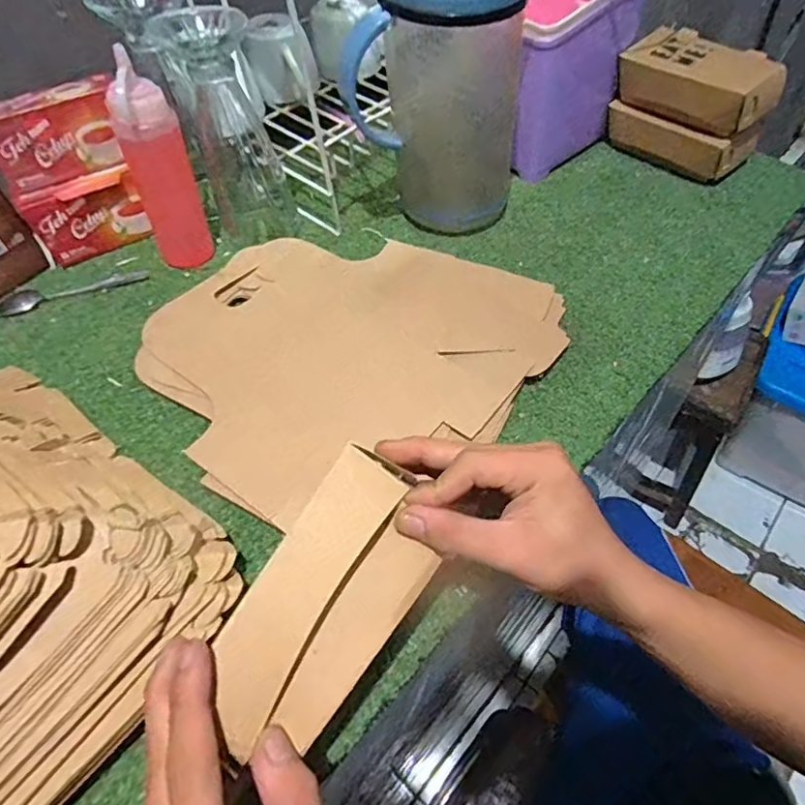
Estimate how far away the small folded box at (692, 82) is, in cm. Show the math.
Endpoints: (620, 55), (776, 105)
Physical span ≈ 17.9 cm
Span in pixels = sqrt((776 - 620)^2 + (105 - 55)^2) = 164 px
Focal length ≈ 550 px
Distance = focal length * physical span / span in pixels = 550 * 17.9 / 164 = 60.0 cm
